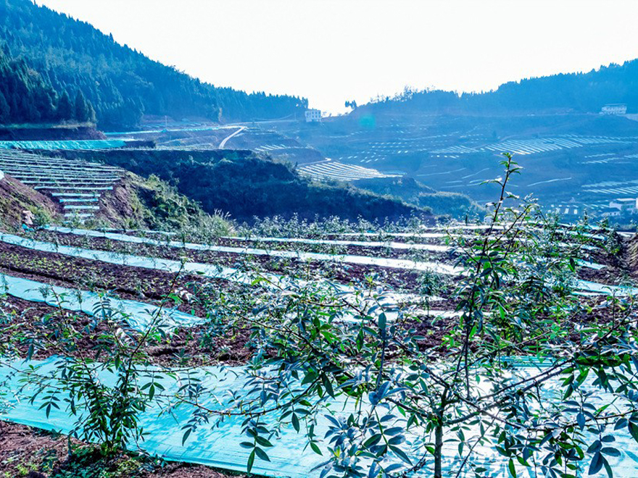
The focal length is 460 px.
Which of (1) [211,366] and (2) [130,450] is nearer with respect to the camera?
(2) [130,450]

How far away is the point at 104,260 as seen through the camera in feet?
26.6

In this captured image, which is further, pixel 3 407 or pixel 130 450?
pixel 3 407

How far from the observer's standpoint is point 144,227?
55.7 feet

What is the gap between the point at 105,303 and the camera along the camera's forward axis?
84.9 inches

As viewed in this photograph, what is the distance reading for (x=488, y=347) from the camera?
187cm

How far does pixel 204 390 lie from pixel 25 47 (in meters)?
86.1

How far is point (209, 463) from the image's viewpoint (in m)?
2.39

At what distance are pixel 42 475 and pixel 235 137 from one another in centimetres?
5829

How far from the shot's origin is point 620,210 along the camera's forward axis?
39141 millimetres

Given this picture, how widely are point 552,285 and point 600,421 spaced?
0.64m

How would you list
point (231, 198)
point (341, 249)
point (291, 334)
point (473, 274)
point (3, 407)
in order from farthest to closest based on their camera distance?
point (231, 198), point (341, 249), point (3, 407), point (291, 334), point (473, 274)

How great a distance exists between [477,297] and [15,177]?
22.2 metres

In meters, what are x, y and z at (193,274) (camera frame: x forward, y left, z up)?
(6.49, 1.78, -0.51)

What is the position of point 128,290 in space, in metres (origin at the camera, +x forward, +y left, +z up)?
(6.19, 2.58, -0.69)

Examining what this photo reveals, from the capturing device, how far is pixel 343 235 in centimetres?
1211

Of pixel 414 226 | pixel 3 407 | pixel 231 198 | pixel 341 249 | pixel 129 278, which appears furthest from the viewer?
pixel 231 198

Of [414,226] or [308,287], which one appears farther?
[414,226]

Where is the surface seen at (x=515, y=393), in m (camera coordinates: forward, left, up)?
(1.43, -0.61, -0.48)

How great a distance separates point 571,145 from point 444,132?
1869 cm

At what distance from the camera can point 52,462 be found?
2.40 metres

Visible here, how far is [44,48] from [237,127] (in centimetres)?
3637

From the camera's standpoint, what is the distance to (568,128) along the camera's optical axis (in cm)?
7552
